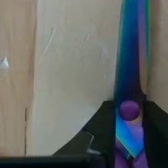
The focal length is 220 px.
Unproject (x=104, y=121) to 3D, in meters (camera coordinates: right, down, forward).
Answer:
(0.008, 0.014, 0.081)

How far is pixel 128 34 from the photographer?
8.9cm

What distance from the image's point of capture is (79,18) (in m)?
0.094

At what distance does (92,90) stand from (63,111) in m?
0.018

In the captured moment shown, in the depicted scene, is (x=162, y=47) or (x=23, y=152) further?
(x=23, y=152)

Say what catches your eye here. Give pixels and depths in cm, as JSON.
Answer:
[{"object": "purple-handled scissors", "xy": [132, 31], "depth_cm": 8.9}]

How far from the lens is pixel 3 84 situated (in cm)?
10.7

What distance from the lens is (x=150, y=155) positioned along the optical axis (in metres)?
0.084

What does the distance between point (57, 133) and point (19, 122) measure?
2.0cm

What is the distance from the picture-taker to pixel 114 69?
0.102 meters

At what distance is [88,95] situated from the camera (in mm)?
108

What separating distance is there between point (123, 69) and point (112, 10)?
0.026 m

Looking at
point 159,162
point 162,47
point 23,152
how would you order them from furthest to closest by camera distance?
1. point 23,152
2. point 162,47
3. point 159,162

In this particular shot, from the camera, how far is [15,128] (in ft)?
0.381

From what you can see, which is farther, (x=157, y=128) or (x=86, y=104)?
(x=86, y=104)

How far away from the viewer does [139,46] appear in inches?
3.54

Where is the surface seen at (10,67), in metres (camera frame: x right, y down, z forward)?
(-0.033, -0.008, 0.104)

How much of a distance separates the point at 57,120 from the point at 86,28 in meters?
0.049
